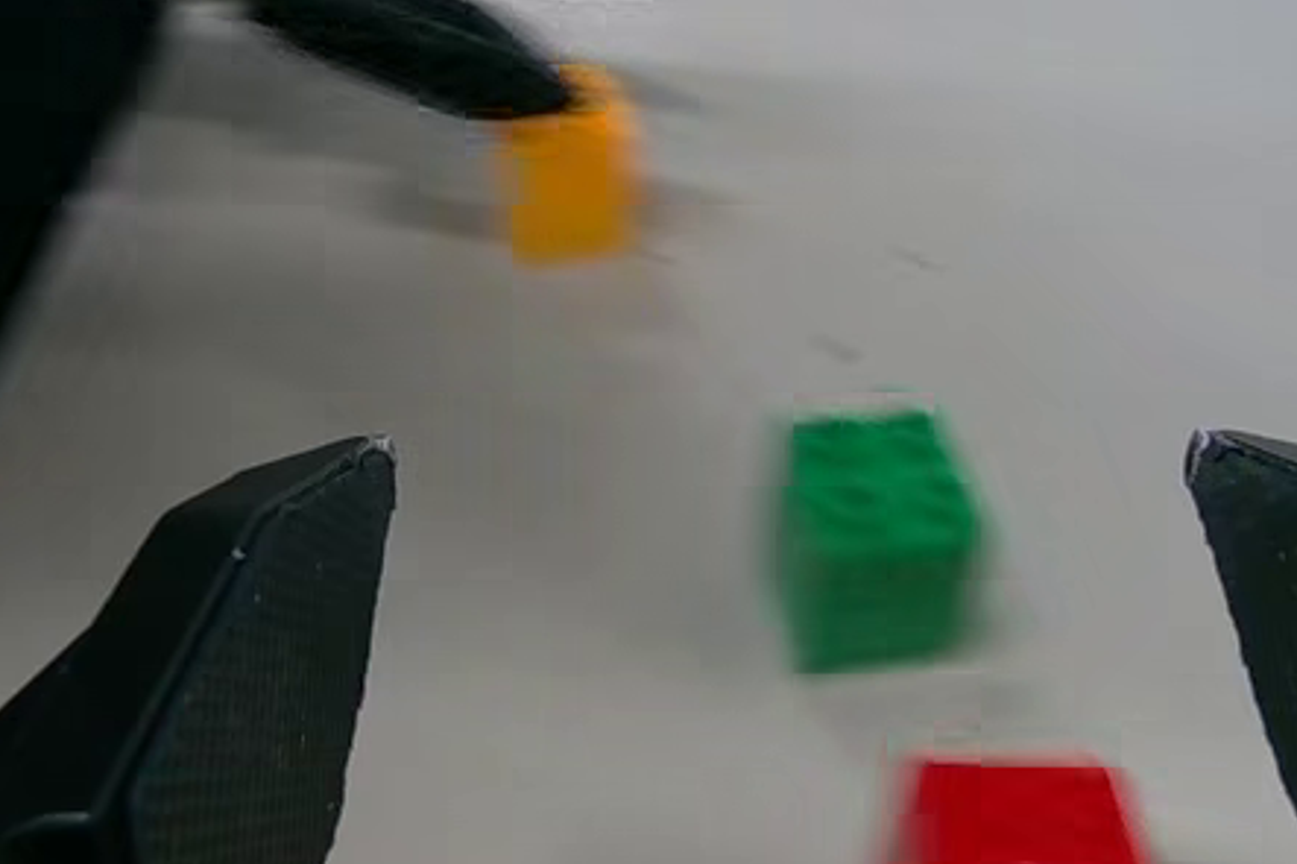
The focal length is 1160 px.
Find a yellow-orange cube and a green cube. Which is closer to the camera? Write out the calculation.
Yellow-orange cube: pixel (592, 226), depth ≈ 25.2 cm
Green cube: pixel (879, 514), depth ≈ 16.5 cm
Comparison: 16.5 < 25.2
Closer to the camera: green cube
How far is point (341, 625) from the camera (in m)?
0.086
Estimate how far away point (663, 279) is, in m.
0.253
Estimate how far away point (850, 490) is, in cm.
16.8
